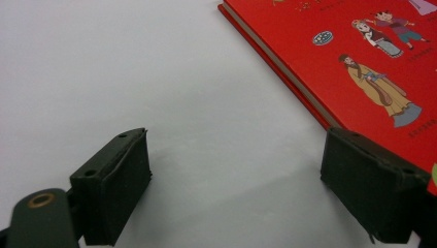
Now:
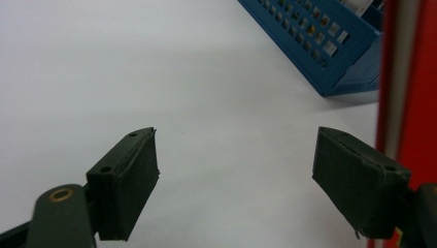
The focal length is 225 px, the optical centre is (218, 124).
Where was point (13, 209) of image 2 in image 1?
[111, 111]
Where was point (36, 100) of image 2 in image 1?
[107, 20]
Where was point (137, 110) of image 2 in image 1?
[206, 12]
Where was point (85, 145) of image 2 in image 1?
[160, 51]
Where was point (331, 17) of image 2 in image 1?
out of view
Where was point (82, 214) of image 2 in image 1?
on the gripper
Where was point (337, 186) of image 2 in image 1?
on the gripper
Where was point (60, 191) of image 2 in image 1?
on the gripper
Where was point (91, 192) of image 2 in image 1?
on the gripper
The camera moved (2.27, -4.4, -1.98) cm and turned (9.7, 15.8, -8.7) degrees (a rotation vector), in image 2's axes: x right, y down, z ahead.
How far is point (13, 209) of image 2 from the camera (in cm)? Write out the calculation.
Match in image 1: (111, 111)
Lens distortion: small
Without the rotation = (111, 111) rotated by (-9.7, -15.8, 8.7) degrees = (22, 126)
Shift in y = 126 − 209 = -83 px
Pixels from centre = 126 − 124 = 2 px
Depth = (focal length × move down − pixels from centre × move ahead) / shift = (225 × (-4.4) − 2 × (-1.98)) / (-83) = (-990 − (-3.96)) / (-83) = -986.04 / (-83) = 11.9 cm
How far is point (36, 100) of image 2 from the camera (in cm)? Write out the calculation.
Match in image 1: (107, 20)
Lens distortion: small
Without the rotation = (107, 20) rotated by (-9.7, -15.8, 8.7) degrees = (46, 27)
Shift in y = 27 − 100 = -73 px
Pixels from centre = 27 − 124 = -97 px
Depth = (focal length × move down − pixels from centre × move ahead) / shift = (225 × (-4.4) − (-97) × (-1.98)) / (-73) = (-990 − 192.06) / (-73) = -1182.06 / (-73) = 16.2 cm
